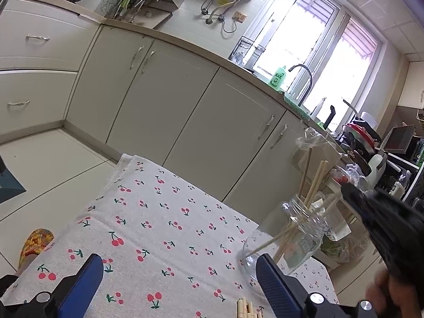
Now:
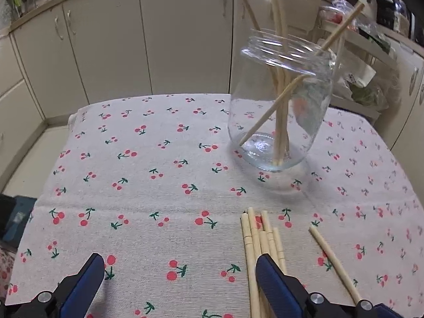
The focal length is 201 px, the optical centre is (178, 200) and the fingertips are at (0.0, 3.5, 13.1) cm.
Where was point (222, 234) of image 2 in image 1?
[227, 307]
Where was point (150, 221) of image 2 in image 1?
[188, 281]
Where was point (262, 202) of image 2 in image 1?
[249, 297]
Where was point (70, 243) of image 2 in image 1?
[125, 268]
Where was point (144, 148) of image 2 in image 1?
[186, 227]
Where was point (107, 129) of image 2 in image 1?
[161, 193]
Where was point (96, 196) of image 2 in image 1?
[151, 243]
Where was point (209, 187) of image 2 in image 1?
[223, 276]
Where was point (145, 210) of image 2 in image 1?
[185, 272]
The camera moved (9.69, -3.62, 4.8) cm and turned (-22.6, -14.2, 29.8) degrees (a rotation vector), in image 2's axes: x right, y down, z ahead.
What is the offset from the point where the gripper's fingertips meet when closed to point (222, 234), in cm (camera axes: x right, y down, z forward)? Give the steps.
In image 1: (227, 307)
Lens distortion: too large to triangulate
Estimated depth ~ 13.9 cm
Right of the camera = (x - centre x) * depth / focal length = (222 - 178) * 13.9 / 201 = 3.0 cm
Down from the camera = (y - centre y) * depth / focal length = (234 - 200) * 13.9 / 201 = 2.4 cm
From the fingertips = (right, down, depth) - fingertips = (3.0, 2.4, 13.9) - (0.0, 3.5, 13.1) = (3.0, -1.1, 0.8) cm
Would closing now pinch that exact spot? maybe
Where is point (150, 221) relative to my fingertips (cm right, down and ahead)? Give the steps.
In image 1: (188, 281)
Lens distortion: small
Without the rotation = (188, 281) rotated by (22.6, 14.2, -29.8) degrees = (255, 175)
Shift in x = 255 - 150 = 105 px
Pixels from centre = 255 - 178 = 77 px
Depth = (focal length * move right - pixels from centre * move ahead) / shift = (201 * 9.69 - 77 * 4.8) / 105 = (1947.69 - 369.6) / 105 = 1578.09 / 105 = 15.0 cm
Right of the camera = (x - centre x) * depth / focal length = (150 - 178) * 15.0 / 201 = -2.1 cm
Down from the camera = (y - centre y) * depth / focal length = (221 - 200) * 15.0 / 201 = 1.6 cm
From the fingertips = (right, down, depth) - fingertips = (-2.1, 1.6, 15.0) - (0.0, 3.5, 13.1) = (-2.1, -1.9, 1.9) cm
Would closing now pinch that exact spot? no
